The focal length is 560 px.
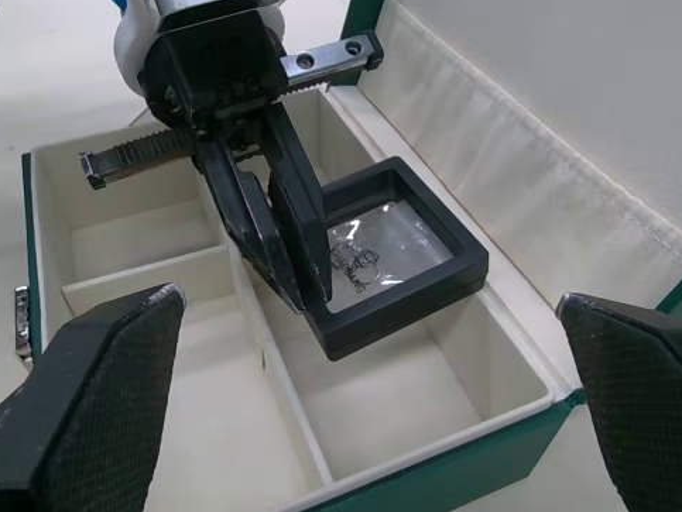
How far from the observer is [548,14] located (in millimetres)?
219

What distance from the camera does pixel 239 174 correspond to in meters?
0.184

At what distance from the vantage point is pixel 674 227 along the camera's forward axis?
182 mm

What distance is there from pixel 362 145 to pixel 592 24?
126mm

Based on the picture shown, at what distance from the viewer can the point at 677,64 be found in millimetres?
177

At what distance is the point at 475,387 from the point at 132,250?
19.4 cm

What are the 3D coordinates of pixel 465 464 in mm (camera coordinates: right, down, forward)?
(40, 68, 178)

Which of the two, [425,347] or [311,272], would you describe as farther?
[425,347]

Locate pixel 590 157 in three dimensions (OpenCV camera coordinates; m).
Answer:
(0.094, -0.037, 0.208)

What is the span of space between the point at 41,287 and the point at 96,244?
0.108 metres

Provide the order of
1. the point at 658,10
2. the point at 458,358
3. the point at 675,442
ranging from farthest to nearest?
the point at 458,358
the point at 658,10
the point at 675,442

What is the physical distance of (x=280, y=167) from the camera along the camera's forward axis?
0.189 metres

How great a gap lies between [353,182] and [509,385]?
0.107 metres

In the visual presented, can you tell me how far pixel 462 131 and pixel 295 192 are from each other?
117mm

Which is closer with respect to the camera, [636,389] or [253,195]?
[636,389]

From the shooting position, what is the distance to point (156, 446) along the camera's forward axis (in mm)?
85

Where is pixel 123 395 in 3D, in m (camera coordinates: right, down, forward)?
(-0.028, 0.018, 0.071)

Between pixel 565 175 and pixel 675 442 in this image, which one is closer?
pixel 675 442

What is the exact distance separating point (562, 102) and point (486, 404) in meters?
0.126

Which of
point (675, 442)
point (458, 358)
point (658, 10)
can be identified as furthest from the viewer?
point (458, 358)

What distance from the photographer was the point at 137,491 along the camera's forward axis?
76 millimetres

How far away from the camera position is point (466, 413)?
23.4 centimetres

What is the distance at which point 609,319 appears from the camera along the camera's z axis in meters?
0.087
